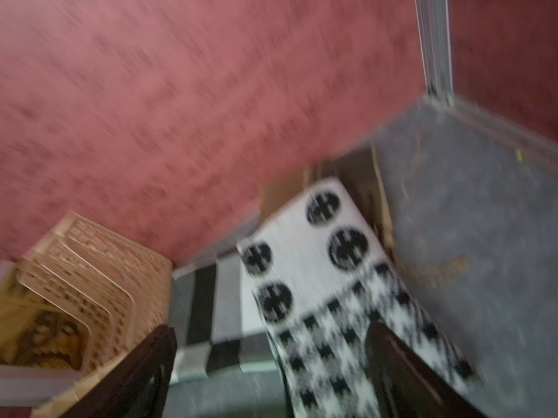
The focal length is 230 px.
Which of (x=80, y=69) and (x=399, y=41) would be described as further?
(x=399, y=41)

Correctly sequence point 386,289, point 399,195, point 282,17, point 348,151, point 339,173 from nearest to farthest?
point 386,289
point 282,17
point 399,195
point 339,173
point 348,151

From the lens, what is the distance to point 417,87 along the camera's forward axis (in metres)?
0.550

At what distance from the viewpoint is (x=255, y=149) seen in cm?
53.3

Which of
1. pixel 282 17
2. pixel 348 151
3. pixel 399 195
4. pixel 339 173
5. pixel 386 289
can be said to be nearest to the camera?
pixel 386 289

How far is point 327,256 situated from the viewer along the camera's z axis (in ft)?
1.267

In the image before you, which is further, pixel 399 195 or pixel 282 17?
pixel 399 195

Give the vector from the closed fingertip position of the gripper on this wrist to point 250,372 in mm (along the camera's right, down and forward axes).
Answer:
(-47, 223, 324)

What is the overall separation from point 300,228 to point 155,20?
0.382 meters

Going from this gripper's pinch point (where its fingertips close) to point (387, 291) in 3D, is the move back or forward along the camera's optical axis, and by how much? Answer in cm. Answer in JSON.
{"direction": "forward", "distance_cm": 22.2}

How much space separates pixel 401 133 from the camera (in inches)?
19.73

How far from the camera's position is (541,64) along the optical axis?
319 mm

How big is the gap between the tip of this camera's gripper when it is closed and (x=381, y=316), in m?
0.268

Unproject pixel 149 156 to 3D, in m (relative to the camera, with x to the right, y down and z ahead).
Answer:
(-0.269, -0.101, 0.471)

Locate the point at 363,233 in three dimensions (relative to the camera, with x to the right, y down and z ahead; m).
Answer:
(0.131, 0.036, 0.372)

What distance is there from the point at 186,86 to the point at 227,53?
90 millimetres

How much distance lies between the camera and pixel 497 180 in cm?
36.7

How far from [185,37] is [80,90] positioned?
0.191 meters

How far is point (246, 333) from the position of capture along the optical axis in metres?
0.436

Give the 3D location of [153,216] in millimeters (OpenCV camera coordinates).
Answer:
(-314, 17, 572)

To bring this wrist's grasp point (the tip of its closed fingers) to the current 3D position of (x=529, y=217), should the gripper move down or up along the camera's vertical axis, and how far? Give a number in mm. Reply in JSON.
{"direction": "up", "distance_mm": 39}

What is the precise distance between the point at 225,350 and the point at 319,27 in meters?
0.575

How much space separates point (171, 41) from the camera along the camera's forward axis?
14.22 inches

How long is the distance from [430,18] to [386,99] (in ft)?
0.486

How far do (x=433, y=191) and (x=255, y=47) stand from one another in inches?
15.05

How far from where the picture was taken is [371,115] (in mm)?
563

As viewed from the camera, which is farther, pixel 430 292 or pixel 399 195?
pixel 399 195
